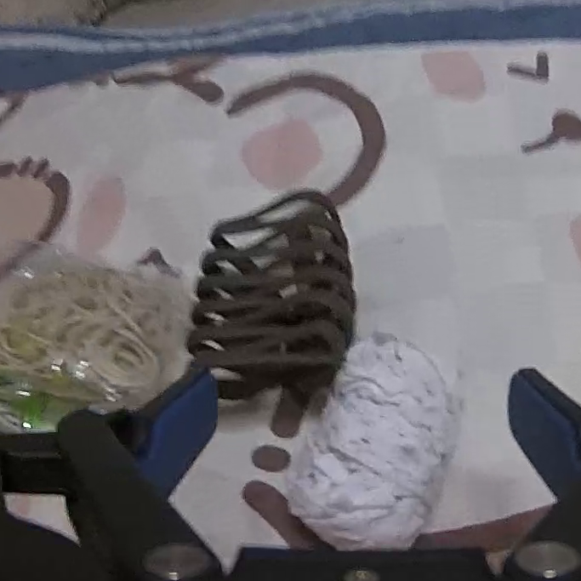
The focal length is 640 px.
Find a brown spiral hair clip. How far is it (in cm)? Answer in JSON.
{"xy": [276, 287], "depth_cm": 23.3}
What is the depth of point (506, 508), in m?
0.202
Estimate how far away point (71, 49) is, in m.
0.428
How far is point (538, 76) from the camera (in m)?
0.328
